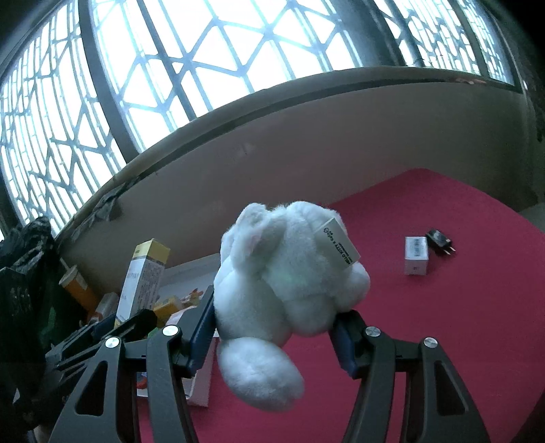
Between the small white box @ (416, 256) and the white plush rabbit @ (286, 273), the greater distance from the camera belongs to the small white box.
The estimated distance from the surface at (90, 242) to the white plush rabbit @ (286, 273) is 64.4 cm.
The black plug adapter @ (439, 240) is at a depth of 24.3 cm.
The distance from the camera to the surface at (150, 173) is 43.3 cm.
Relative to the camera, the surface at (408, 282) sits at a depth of 24.1 cm.
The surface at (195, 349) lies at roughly 7.2 cm from the camera.
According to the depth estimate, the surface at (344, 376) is 18.3 cm from the camera.
